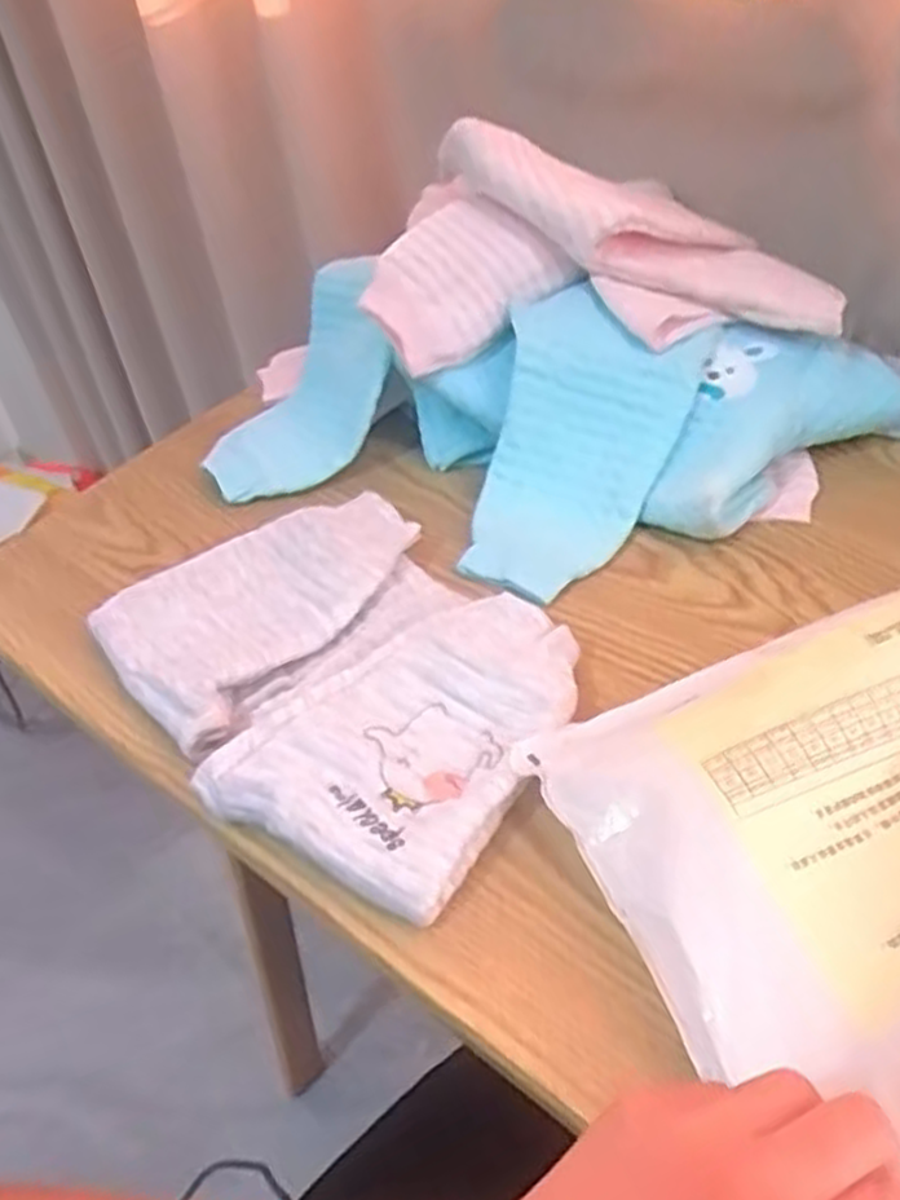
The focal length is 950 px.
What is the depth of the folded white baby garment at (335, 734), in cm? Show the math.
Edges: (94, 610), (475, 864)
Physical span ~ 24.4 cm
Span in the image = sqrt((475 - 94)**2 + (864 - 610)**2) = 458 px
Distance from the camera = focal length * physical span / span in the image = 950 * 24.4 / 458 = 50.6 cm
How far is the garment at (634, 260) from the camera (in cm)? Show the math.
Edges: (389, 339), (845, 296)
Physical span ~ 29.7 cm
Span in the image = sqrt((845 - 389)**2 + (339 - 296)**2) = 458 px
Distance from the camera = focal length * physical span / span in the image = 950 * 29.7 / 458 = 61.6 cm
